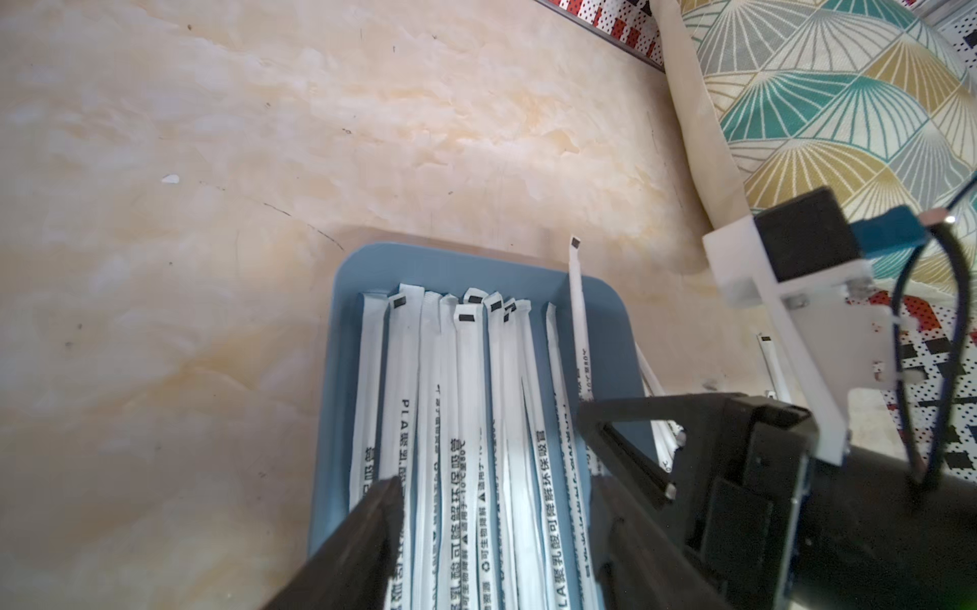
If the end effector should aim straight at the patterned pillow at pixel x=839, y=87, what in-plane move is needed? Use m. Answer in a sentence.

For a straight-on approach to the patterned pillow at pixel x=839, y=87, shift the end effector 0.296 metres right and 0.109 metres up.

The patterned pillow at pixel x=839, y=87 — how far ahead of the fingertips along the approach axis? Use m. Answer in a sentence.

In the pointing direction, the distance still to close between the jaws and the patterned pillow at pixel x=839, y=87 is 0.273 metres.

